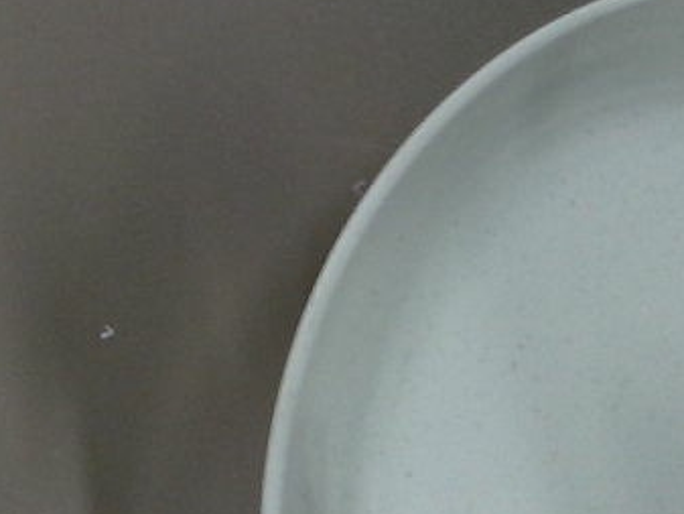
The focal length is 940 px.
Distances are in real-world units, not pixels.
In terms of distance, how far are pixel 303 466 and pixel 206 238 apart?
4.5cm

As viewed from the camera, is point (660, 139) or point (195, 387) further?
point (660, 139)

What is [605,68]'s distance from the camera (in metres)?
0.185

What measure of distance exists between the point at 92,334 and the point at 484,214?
7.8 cm

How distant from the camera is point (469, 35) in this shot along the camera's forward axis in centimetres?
19.1

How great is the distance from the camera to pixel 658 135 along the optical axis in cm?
19.8

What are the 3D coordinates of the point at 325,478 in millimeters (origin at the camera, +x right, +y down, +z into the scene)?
(-3, 40, 175)

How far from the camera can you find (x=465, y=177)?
7.12 inches

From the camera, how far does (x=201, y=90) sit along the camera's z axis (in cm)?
17.5

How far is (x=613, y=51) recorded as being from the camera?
0.183 meters

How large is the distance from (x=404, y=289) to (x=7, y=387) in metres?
0.075

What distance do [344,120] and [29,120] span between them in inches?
2.36

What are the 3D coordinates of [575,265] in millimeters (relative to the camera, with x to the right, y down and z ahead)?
(46, 1, 195)

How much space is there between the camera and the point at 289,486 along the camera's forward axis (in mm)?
163

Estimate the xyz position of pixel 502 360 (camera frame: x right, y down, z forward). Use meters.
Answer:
(0.031, 0.020, 0.191)

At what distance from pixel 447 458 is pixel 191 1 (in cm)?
10.0

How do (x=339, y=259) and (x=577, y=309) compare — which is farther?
(x=577, y=309)

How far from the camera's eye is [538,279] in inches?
7.59

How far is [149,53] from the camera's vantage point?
0.564 feet

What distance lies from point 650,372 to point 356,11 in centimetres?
9.4

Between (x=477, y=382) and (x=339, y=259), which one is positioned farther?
(x=477, y=382)
